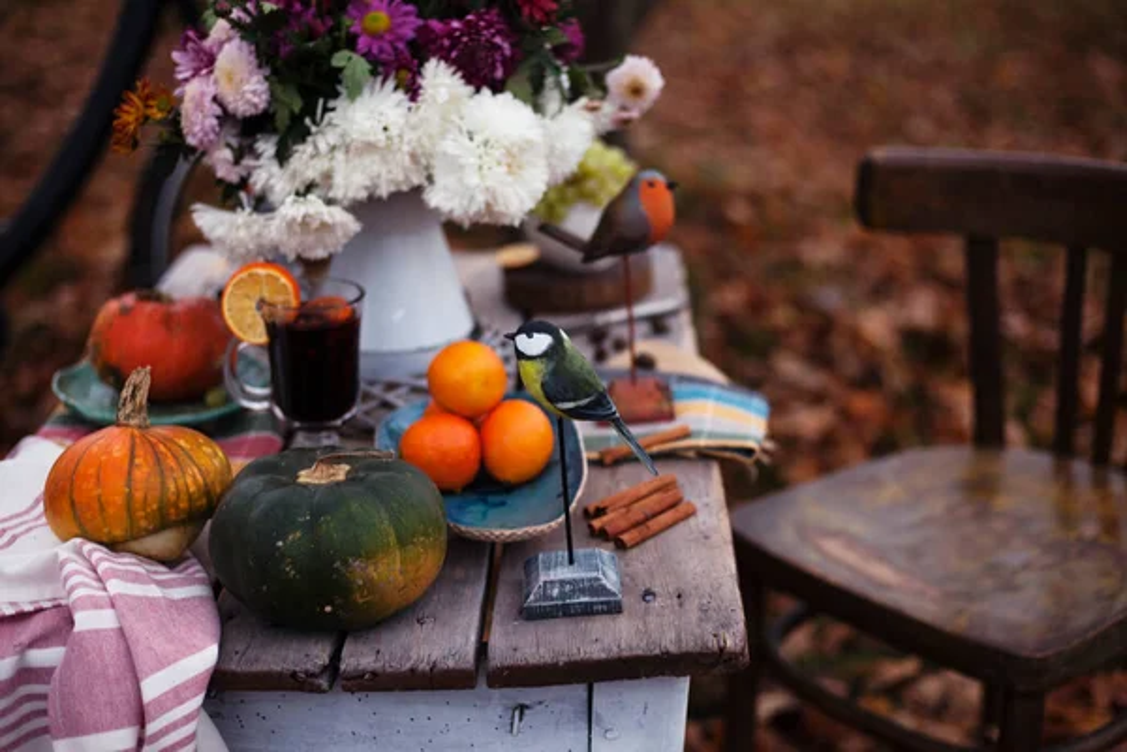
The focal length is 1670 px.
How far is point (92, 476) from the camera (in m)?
1.383
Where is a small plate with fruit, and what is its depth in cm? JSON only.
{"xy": [162, 350], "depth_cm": 166.2}
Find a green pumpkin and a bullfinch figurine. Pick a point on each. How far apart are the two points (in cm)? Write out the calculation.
Green pumpkin: at (329, 538), depth ≈ 132.7 cm
Bullfinch figurine: at (624, 241), depth ≈ 162.0 cm
Difference in the image plane ≈ 35.6 cm
Depth difference = 162.0 − 132.7 = 29.3 cm
Straight-line distance = √(difference in the image plane² + depth difference²) = √(35.6² + 29.3²) = 46.1 cm
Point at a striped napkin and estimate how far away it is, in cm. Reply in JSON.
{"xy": [703, 418], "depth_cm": 167.9}
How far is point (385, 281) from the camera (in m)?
1.711
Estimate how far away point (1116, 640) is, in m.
1.708
